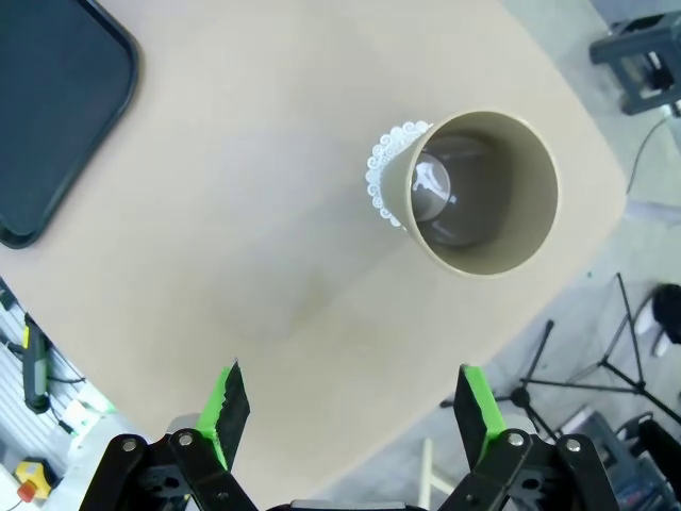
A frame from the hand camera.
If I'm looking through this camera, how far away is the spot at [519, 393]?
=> 135.9 centimetres
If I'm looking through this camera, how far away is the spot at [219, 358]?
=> 36.3 centimetres
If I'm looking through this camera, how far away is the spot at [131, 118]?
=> 30.8 centimetres
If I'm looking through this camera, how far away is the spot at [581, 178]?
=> 33.9 centimetres
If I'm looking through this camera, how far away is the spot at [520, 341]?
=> 134.9 centimetres
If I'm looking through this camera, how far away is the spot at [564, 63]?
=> 112.0 centimetres
